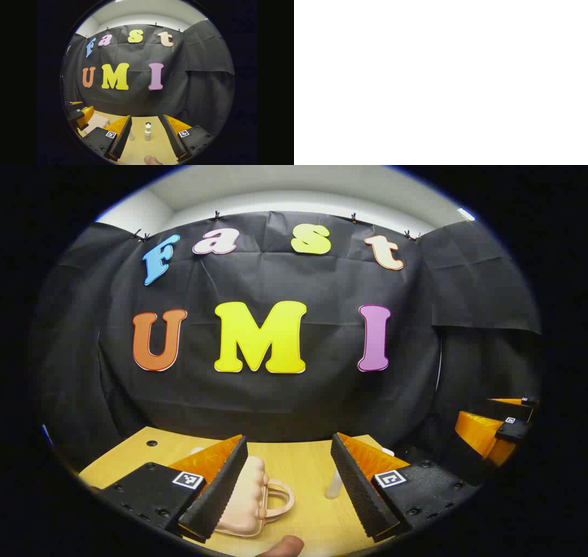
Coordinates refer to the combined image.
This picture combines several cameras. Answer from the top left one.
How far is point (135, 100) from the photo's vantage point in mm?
798

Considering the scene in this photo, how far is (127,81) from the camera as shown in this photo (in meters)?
0.765

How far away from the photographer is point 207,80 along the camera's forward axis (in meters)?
0.591

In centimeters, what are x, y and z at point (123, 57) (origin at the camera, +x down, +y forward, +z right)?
(-39.7, 71.6, -24.4)

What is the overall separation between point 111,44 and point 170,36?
76.3 centimetres

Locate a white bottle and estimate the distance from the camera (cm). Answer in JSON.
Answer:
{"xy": [148, 133], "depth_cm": 39.9}

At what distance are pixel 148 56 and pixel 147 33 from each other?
15.50 inches

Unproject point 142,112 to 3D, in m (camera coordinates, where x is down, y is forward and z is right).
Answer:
(0.302, 0.840, -0.043)

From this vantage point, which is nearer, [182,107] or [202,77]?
[202,77]

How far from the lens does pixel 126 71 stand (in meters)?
0.747

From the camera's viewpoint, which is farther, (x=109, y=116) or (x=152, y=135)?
(x=109, y=116)

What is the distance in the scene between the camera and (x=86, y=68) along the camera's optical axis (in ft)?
2.194

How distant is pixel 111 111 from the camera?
797 millimetres

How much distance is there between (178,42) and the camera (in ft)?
2.424

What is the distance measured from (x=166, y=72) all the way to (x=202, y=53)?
51.8cm

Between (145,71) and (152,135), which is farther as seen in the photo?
(145,71)

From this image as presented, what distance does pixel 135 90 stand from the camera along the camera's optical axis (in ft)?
2.572

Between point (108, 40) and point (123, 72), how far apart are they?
1.869ft
